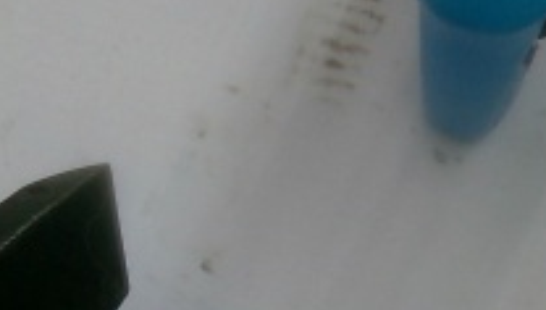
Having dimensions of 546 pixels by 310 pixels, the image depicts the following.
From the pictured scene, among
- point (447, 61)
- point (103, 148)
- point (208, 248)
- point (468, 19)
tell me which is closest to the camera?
point (468, 19)

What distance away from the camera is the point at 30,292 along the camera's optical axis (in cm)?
7.4

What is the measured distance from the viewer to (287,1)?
1.116 ft

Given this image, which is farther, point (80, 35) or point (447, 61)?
point (80, 35)

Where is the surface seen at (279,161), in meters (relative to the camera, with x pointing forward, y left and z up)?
(0.328, -0.005, -0.004)

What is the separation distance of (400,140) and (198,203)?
0.12 meters

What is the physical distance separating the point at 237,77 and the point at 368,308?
152 mm

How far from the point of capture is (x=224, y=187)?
1.095 feet

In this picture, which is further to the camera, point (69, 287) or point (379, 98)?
point (379, 98)

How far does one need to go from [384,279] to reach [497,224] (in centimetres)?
6.8

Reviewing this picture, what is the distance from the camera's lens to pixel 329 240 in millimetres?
315

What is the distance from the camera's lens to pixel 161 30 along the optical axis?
0.36 meters

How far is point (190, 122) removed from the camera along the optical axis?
1.129 feet

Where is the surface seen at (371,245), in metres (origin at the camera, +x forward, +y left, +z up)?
(0.309, -0.054, -0.050)

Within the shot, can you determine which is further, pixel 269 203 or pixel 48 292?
pixel 269 203

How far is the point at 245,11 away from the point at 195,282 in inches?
6.32

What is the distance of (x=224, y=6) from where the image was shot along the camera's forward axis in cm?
34.9

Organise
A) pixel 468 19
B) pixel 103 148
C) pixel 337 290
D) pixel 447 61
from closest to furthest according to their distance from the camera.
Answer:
pixel 468 19 → pixel 447 61 → pixel 337 290 → pixel 103 148

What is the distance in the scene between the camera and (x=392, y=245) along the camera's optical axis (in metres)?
0.31

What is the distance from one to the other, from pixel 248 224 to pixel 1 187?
15.6cm

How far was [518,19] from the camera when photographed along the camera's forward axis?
0.15 meters

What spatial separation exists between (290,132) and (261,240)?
6.3 centimetres

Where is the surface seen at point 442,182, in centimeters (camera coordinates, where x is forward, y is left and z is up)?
(30.5, -9.3, -1.5)
